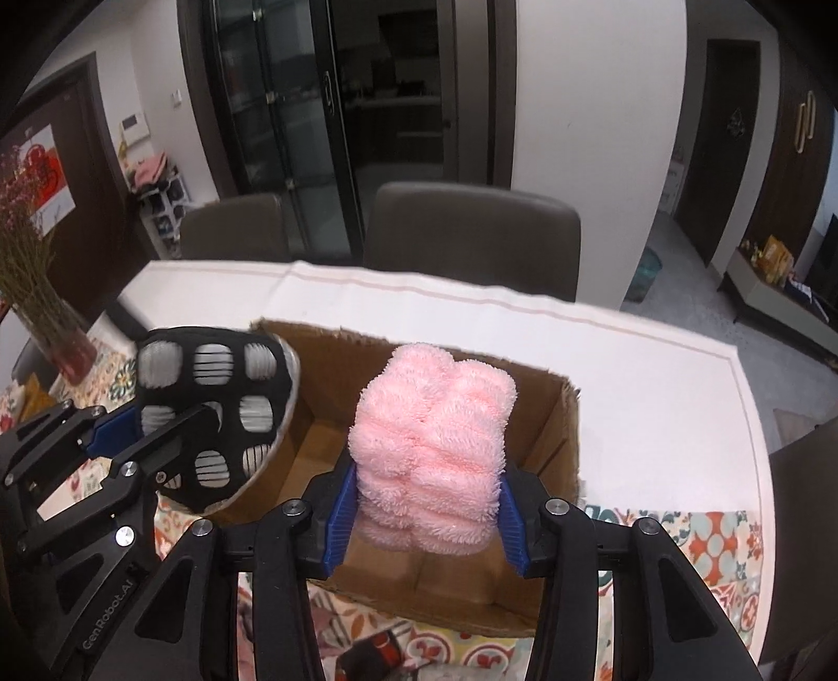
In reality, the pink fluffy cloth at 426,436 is 50 millimeters wide.
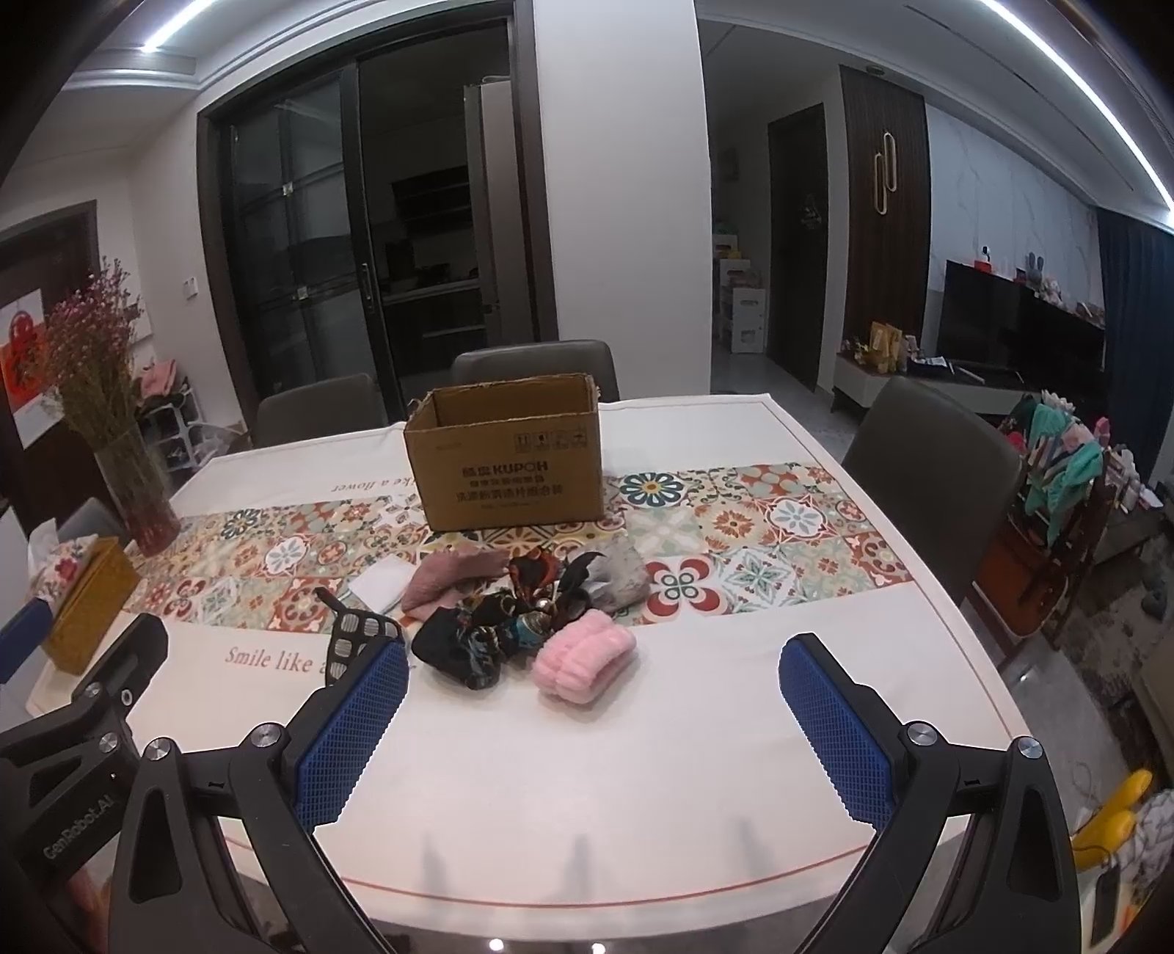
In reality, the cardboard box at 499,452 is 228 millimeters wide.
